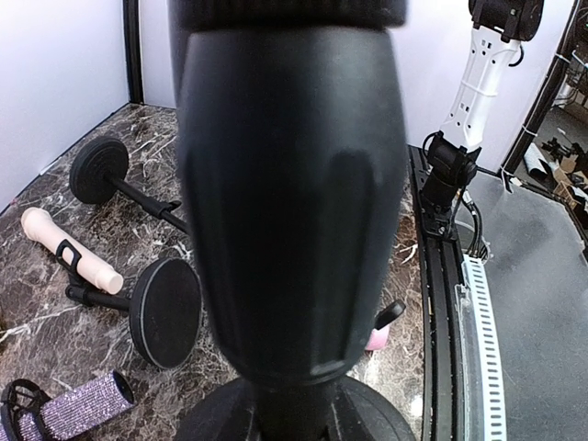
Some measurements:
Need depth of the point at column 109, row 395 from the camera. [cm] 20 centimetres
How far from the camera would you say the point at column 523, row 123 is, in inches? 23 inches
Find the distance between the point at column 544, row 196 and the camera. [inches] 27 inches
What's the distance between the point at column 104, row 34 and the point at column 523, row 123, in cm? 102 centimetres
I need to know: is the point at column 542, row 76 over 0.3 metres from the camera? yes
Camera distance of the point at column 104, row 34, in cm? 56 centimetres
